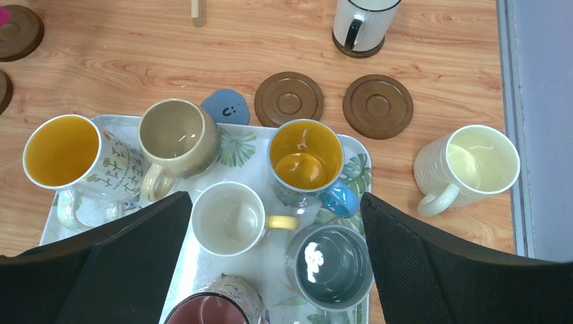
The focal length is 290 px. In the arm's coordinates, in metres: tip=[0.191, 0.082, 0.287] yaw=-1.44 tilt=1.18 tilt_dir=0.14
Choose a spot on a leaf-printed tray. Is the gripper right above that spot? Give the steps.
Leaf-printed tray: at (257, 266)
Where the gripper would land: (281, 227)
Offset right in the image ≈ -0.035 m
Offset up in the image ≈ -0.044 m
Image right, in the arm's axes = (cos(yaw), sin(yaw)) = (cos(-1.44), sin(-1.44)) = (0.130, -0.991)
Image up, in the arm's axes = (-sin(yaw), cos(yaw)) = (0.991, 0.130)
Move = offset right * image right + offset up * image up = -0.035 * (0.130, -0.991) + (-0.044) * (0.991, 0.130) = (-0.048, 0.029) m
Target = tip + move = (0.191, 0.082) + (-0.048, 0.029) = (0.143, 0.111) m
Distance to move = sqrt((-0.048)^2 + 0.029^2) = 0.056 m
Lined up (within 0.02 m)? 0.056 >= 0.02, so no
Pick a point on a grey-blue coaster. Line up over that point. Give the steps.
Grey-blue coaster: at (223, 104)
Where the gripper would land: (281, 227)
Offset right in the image ≈ -0.098 m
Offset up in the image ≈ 0.200 m
Image right, in the arm's axes = (cos(yaw), sin(yaw)) = (cos(-1.44), sin(-1.44)) = (0.130, -0.991)
Image up, in the arm's axes = (-sin(yaw), cos(yaw)) = (0.991, 0.130)
Move = offset right * image right + offset up * image up = -0.098 * (0.130, -0.991) + 0.200 * (0.991, 0.130) = (0.185, 0.123) m
Target = tip + move = (0.191, 0.082) + (0.185, 0.123) = (0.376, 0.205) m
Distance to move = sqrt(0.185^2 + 0.123^2) = 0.222 m
Already lined up (within 0.02 m)? 0.222 >= 0.02, so no
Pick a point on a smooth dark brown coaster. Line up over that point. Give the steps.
Smooth dark brown coaster: at (376, 102)
Where the gripper would land: (281, 227)
Offset right in the image ≈ 0.147 m
Offset up in the image ≈ 0.204 m
Image right, in the arm's axes = (cos(yaw), sin(yaw)) = (cos(-1.44), sin(-1.44)) = (0.130, -0.991)
Image up, in the arm's axes = (-sin(yaw), cos(yaw)) = (0.991, 0.130)
Move = offset right * image right + offset up * image up = 0.147 * (0.130, -0.991) + 0.204 * (0.991, 0.130) = (0.221, -0.119) m
Target = tip + move = (0.191, 0.082) + (0.221, -0.119) = (0.412, -0.037) m
Distance to move = sqrt(0.221^2 + (-0.119)^2) = 0.251 m
Already lined up (within 0.02 m)? 0.251 >= 0.02, so no
